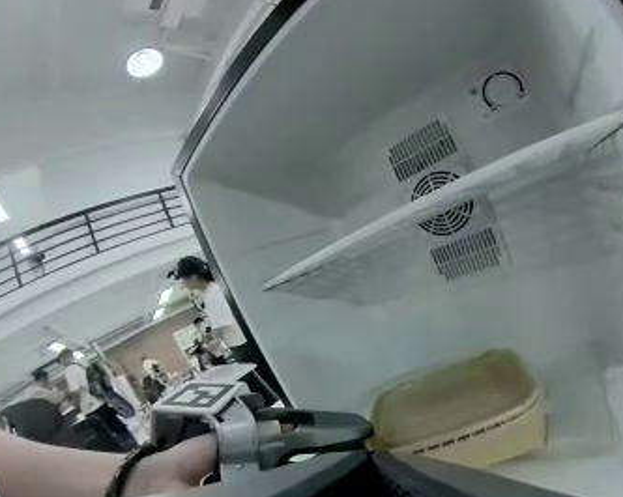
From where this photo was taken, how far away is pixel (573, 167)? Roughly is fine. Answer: It's 23 centimeters away.
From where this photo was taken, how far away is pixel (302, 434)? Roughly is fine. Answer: It's 19 centimeters away.
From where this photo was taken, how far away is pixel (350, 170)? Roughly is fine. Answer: It's 42 centimeters away.
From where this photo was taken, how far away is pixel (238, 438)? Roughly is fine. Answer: It's 17 centimeters away.
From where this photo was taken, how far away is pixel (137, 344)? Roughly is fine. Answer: It's 502 centimeters away.
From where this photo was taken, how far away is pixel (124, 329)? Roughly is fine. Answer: It's 495 centimeters away.
